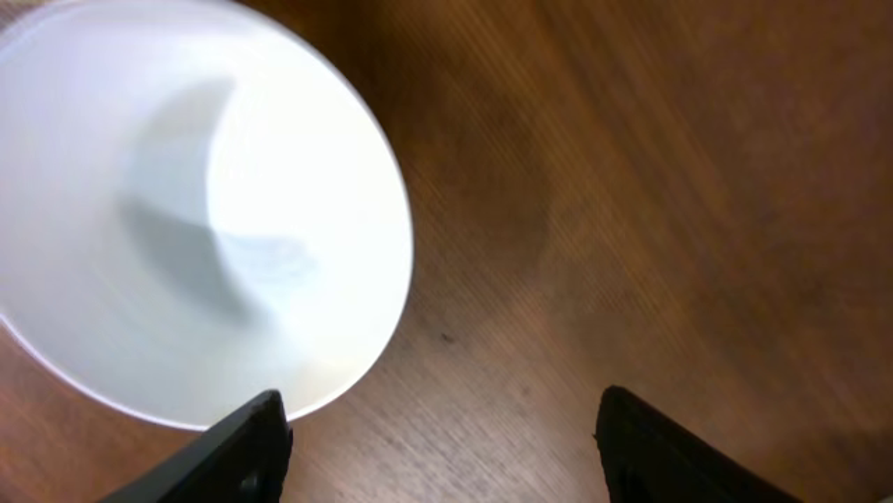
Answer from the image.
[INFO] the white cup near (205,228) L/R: Left
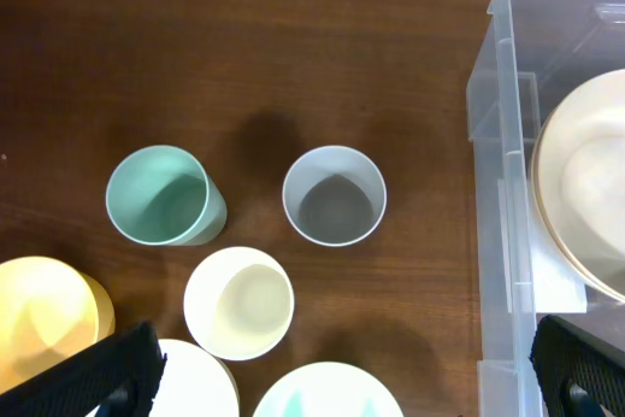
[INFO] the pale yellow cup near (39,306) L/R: Left
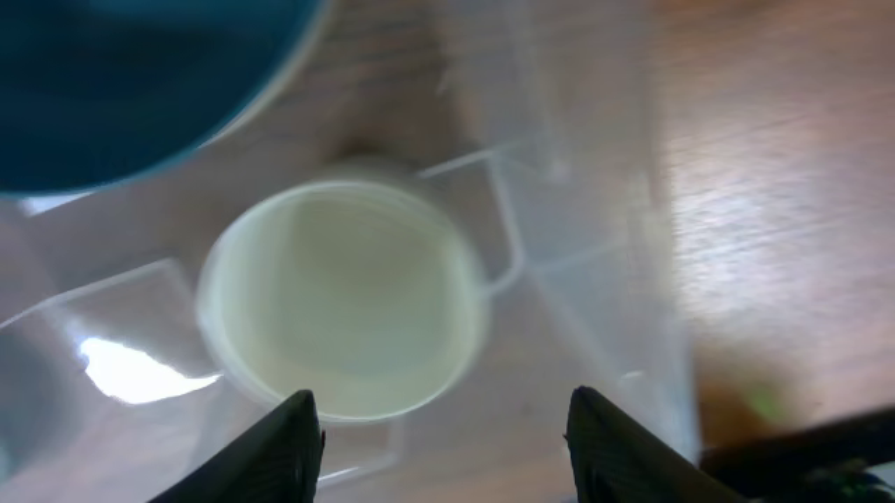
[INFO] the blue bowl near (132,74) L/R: Left
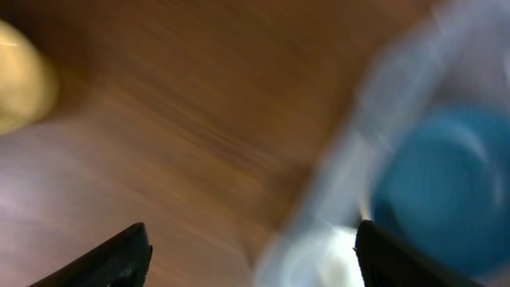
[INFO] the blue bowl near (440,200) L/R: Right
